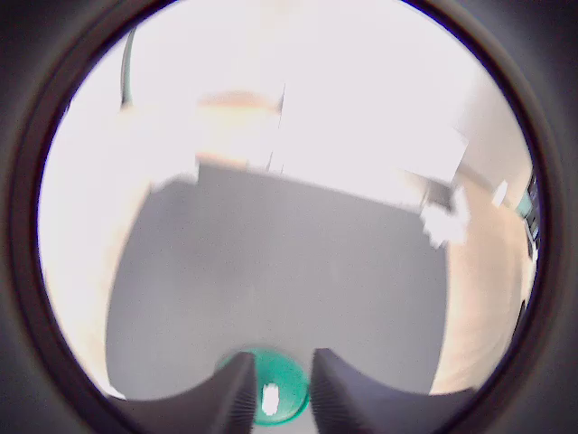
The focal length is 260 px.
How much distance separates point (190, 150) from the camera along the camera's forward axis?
31.3 cm

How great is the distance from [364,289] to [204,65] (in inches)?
15.22

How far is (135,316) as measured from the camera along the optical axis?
0.192 metres

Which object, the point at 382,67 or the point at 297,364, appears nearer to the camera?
the point at 297,364

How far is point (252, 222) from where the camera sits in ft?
0.878

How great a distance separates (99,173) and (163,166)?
15.9 cm

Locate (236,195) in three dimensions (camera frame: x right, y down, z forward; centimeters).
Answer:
(-6.2, -3.2, 28.2)

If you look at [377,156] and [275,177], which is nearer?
[275,177]

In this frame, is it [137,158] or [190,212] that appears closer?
[190,212]

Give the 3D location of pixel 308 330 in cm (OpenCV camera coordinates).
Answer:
(1.5, 9.7, 21.6)

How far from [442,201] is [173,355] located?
412mm

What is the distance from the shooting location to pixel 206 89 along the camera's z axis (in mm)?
341

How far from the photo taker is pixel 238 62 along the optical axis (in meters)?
0.290

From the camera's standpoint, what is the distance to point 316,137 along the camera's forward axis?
35.5cm

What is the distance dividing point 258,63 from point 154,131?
203 mm

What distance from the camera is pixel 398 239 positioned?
0.909ft

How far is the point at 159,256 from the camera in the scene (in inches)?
9.20
